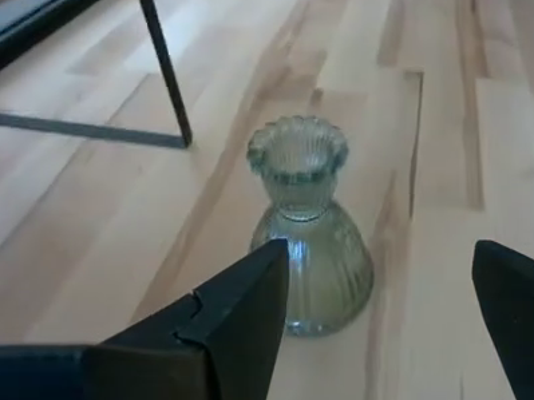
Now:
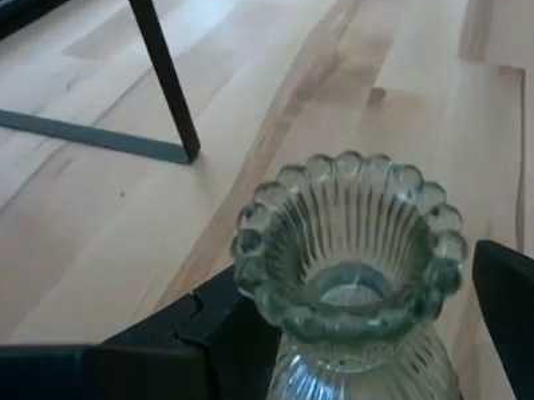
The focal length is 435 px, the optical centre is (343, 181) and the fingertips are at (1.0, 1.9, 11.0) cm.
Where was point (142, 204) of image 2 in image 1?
[151, 182]
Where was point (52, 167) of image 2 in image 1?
[81, 158]
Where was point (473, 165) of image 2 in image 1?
[383, 138]
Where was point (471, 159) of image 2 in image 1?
[383, 135]
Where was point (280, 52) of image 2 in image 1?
[241, 66]
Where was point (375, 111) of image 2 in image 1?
[316, 105]
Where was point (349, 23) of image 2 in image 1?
[295, 41]
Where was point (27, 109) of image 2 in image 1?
[50, 115]
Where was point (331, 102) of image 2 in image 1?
[284, 99]
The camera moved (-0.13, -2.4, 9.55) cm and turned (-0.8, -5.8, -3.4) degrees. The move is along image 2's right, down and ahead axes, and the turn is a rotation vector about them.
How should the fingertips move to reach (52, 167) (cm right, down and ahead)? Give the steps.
Match in image 1: (81, 158)
Lens distortion: small
Corrected for the turn = (81, 158) rotated by (0.8, 5.8, 3.4) degrees = (139, 140)
Disparity in x = 139 - 52 = 87 px
Pixels from centre = 139 - 343 = -204 px
Depth = (focal length · move right - pixels from centre · move ahead) / disparity = (435 · (-0.13) - (-204) · 9.55) / 87 = (-56.55 - (-1948.2)) / 87 = 1891.65 / 87 = 21.7 cm
Right of the camera ≈ -14.7 cm
Down from the camera ≈ -0.7 cm
From the fingertips = (right, down, depth) - fingertips = (-14.7, -0.7, 21.7) - (1.0, 1.9, 11.0) = (-15.7, -2.6, 10.7) cm
Is that point where the fingertips would close? no
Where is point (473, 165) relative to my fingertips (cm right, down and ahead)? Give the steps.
Match in image 1: (383, 138)
Lens distortion: small
Corrected for the turn = (383, 138) rotated by (0.8, 5.8, 3.4) degrees = (431, 135)
Disparity in x = 431 - 473 = -42 px
Pixels from centre = 431 - 343 = 88 px
Depth = (focal length · move right - pixels from centre · move ahead) / disparity = (435 · (-0.13) - 88 · 9.55) / (-42) = (-56.55 - 840.4) / (-42) = -896.95 / (-42) = 21.4 cm
Right of the camera = (x - centre x) · depth / focal length = (473 - 343) · 21.4 / 435 = 6.4 cm
Down from the camera = (y - centre y) · depth / focal length = (165 - 181) · 21.4 / 435 = -0.8 cm
From the fingertips = (right, down, depth) - fingertips = (6.4, -0.8, 21.4) - (1.0, 1.9, 11.0) = (5.4, -2.7, 10.4) cm
Is that point where the fingertips would close? no
